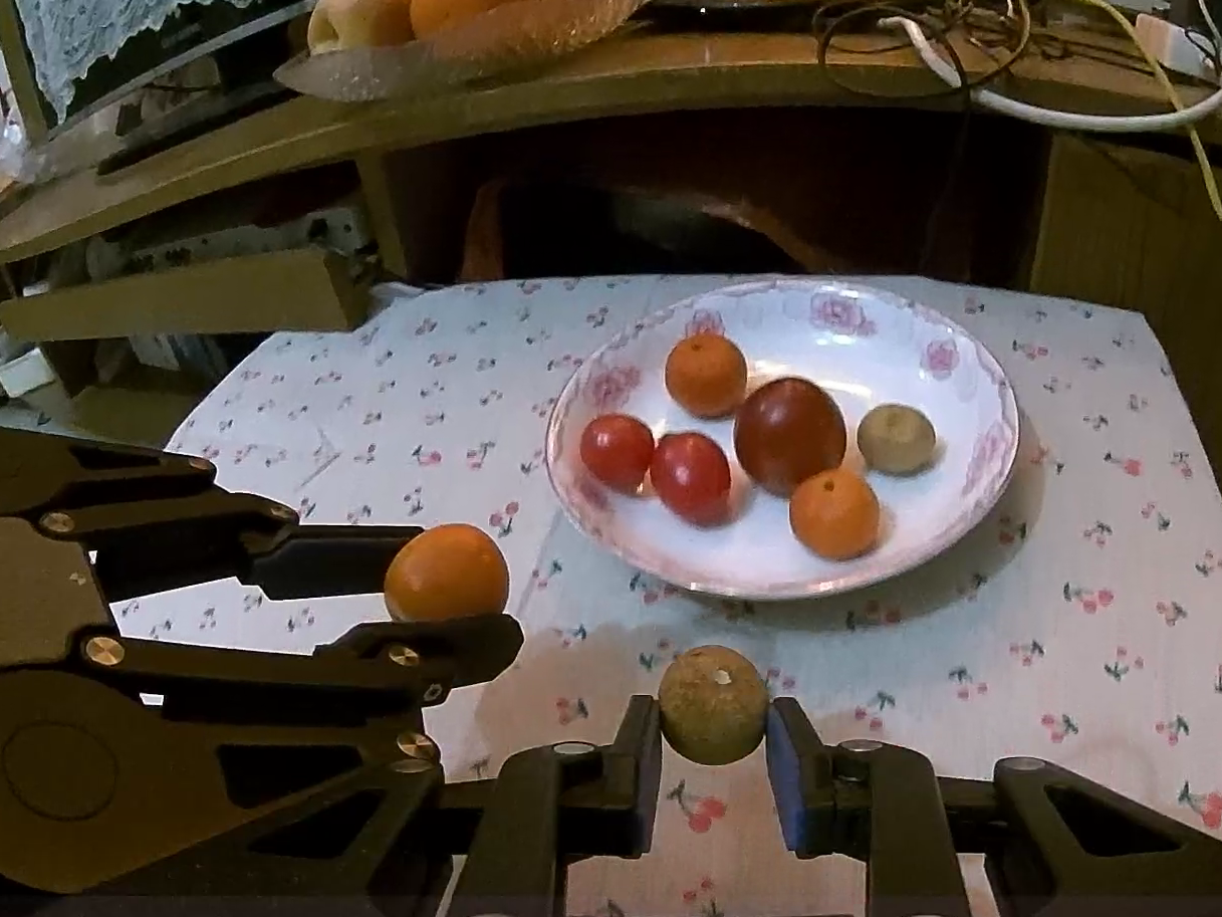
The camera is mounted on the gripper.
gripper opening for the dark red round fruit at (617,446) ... 0.028m
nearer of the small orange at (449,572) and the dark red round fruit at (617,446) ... the small orange
